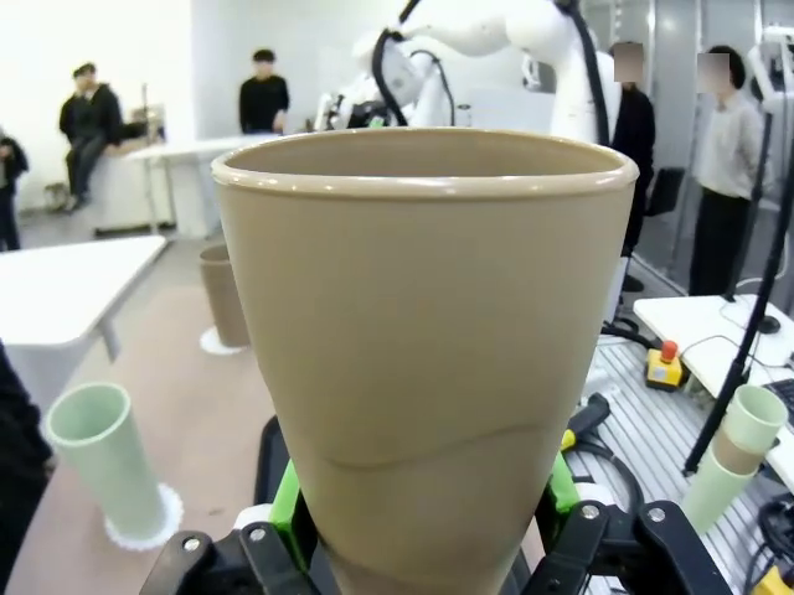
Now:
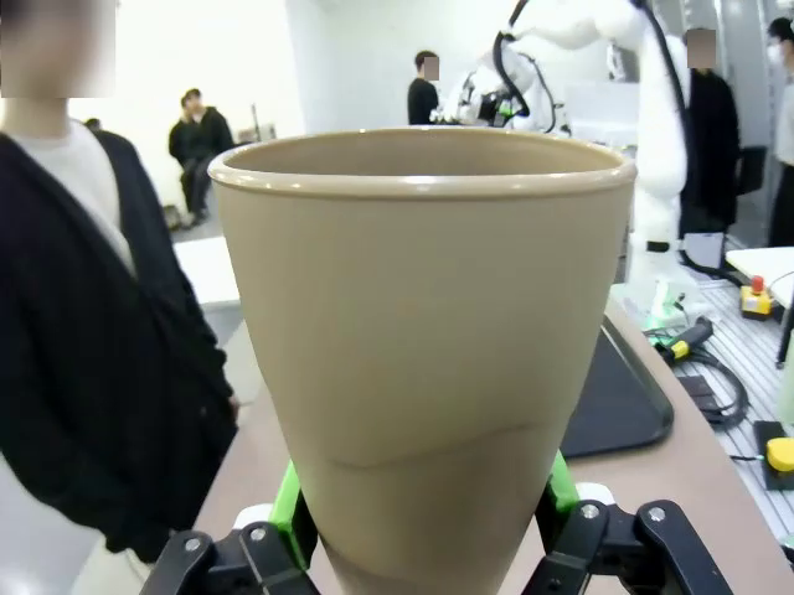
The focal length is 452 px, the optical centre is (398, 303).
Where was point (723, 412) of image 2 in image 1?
hidden
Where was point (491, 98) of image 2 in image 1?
[366, 109]
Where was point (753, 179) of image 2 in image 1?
[666, 201]
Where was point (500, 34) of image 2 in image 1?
[386, 31]
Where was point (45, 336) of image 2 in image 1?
out of view
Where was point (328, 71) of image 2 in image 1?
[229, 51]
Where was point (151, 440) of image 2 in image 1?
out of view
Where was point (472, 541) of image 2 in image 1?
on the gripper
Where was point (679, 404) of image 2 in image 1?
hidden
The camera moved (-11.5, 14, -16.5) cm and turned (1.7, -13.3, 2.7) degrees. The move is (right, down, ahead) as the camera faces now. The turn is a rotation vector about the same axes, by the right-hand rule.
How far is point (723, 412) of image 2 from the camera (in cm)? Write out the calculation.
Match in image 1: hidden, so can't triangulate
Depth: about 63.4 cm
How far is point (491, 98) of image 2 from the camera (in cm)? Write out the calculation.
Match in image 1: (366, 109)
Lens distortion: too large to triangulate
Depth: about 101.8 cm
